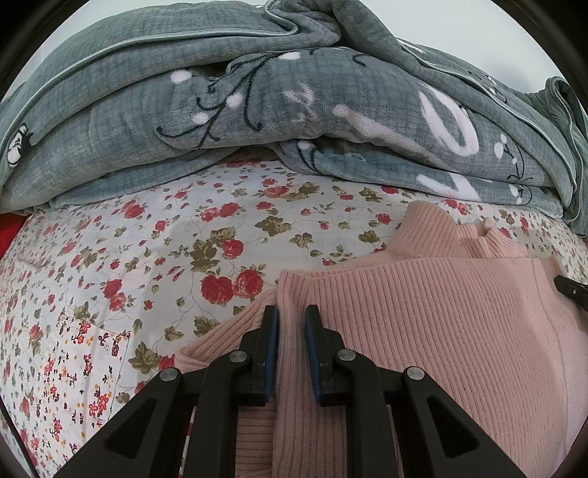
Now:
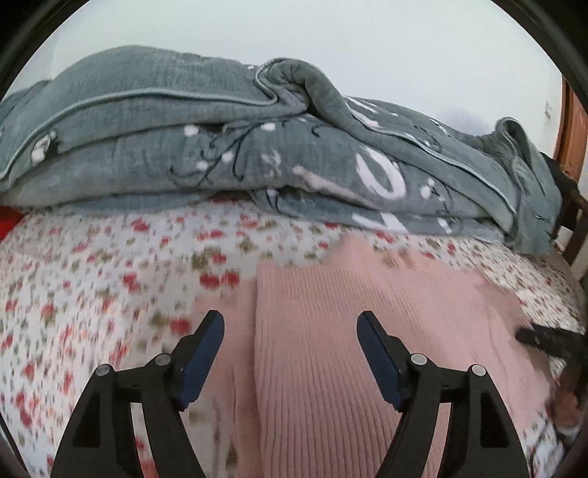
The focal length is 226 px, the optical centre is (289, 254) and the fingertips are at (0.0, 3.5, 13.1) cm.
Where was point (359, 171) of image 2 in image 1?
[425, 114]
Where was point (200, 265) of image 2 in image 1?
[204, 258]
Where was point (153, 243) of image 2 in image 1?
[146, 231]
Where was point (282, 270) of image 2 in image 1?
[326, 265]
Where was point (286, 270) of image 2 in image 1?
[333, 263]
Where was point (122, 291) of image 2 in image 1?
[103, 306]
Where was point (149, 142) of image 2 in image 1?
[126, 102]
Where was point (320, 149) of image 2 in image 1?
[369, 81]
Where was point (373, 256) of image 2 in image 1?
[454, 236]
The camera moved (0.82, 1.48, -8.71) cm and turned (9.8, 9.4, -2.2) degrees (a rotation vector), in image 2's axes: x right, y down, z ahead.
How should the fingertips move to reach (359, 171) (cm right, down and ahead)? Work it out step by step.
Same point in image 1: (425, 114)
Lens distortion: too large to triangulate
Depth ≈ 27.3 cm
Right of the camera ≈ 9.2 cm
Down from the camera ≈ -10.9 cm
From the fingertips = (right, down, depth) - fingertips = (9.2, -10.9, 27.3) - (0.0, 3.5, 13.1) = (9.2, -14.4, 14.2) cm
Is that point where the fingertips would close? no
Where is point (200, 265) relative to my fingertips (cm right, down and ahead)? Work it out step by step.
Same point in image 1: (204, 258)
Lens distortion: small
Corrected for the turn = (204, 258) rotated by (-9.8, -9.4, 2.2) degrees = (156, 295)
Shift in x = 156 - 200 = -44 px
Pixels from centre = 156 - 289 = -133 px
Depth = (focal length × move right - pixels from centre × move ahead) / shift = (226 × 0.82 - (-133) × (-8.71)) / (-44) = (185.32 - 1158.43) / (-44) = -973.11 / (-44) = 22.1 cm
Right of the camera ≈ -9.3 cm
Down from the camera ≈ 1.1 cm
From the fingertips = (right, down, depth) - fingertips = (-9.3, 1.1, 22.1) - (0.0, 3.5, 13.1) = (-9.3, -2.4, 9.0) cm
Is that point where the fingertips would close? no
